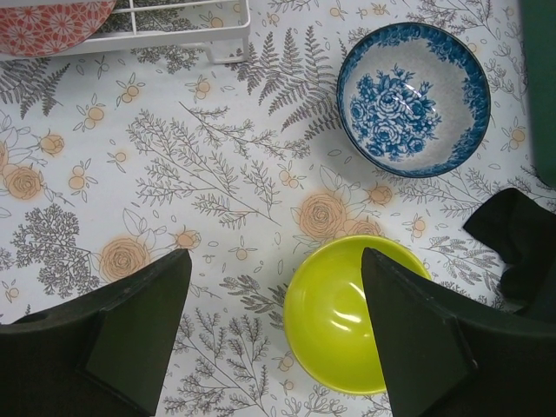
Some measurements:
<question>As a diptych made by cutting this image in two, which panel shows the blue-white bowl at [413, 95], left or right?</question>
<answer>Right.</answer>
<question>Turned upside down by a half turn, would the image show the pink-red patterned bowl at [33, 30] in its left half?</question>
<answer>No.</answer>
